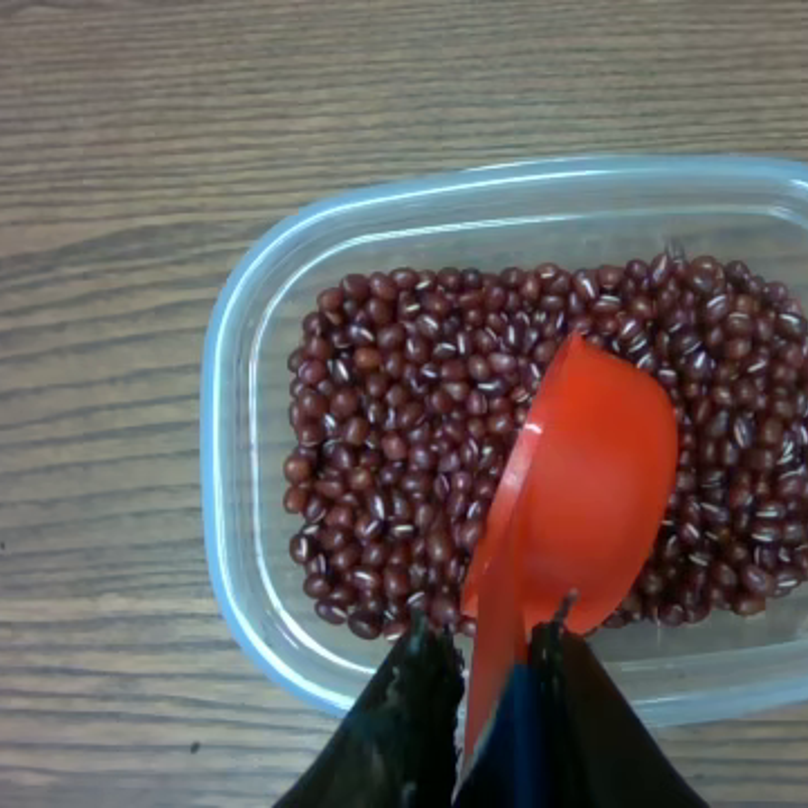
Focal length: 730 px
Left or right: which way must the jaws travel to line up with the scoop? right
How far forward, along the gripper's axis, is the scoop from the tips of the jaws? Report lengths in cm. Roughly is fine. 4
